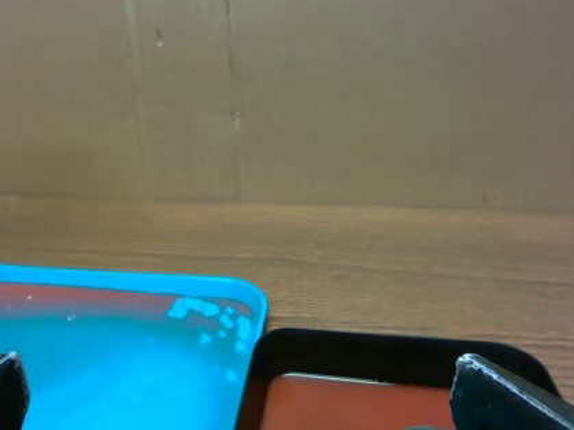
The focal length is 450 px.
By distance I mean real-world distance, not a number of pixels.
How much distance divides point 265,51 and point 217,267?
0.945 ft

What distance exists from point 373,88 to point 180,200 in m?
0.317

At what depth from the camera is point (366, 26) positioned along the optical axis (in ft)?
1.798

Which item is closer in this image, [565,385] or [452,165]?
[565,385]

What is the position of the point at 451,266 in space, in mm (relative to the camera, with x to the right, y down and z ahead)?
(169, 53, 483)

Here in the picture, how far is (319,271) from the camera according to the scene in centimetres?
47.8

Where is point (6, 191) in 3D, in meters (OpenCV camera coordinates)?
(-0.487, -0.042, 0.720)

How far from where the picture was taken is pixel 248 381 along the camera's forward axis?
0.964 ft

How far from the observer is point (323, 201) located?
643 mm

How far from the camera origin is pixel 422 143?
592 millimetres

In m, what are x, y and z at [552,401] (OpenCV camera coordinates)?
(0.042, 0.030, 0.075)

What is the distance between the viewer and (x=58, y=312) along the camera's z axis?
41.1cm

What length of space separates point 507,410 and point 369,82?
53.4 centimetres

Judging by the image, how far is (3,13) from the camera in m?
0.601

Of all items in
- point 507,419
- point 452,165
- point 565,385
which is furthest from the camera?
point 452,165

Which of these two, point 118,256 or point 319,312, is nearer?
point 319,312

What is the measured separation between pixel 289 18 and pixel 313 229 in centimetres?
26.5

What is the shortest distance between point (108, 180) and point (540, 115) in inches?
23.54

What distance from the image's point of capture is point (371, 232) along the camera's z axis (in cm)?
56.0

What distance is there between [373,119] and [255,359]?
38.1 cm

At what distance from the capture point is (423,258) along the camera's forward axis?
1.636 ft

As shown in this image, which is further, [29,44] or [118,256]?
[29,44]

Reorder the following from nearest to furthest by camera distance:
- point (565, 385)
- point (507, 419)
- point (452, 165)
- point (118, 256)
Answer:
point (507, 419)
point (565, 385)
point (118, 256)
point (452, 165)
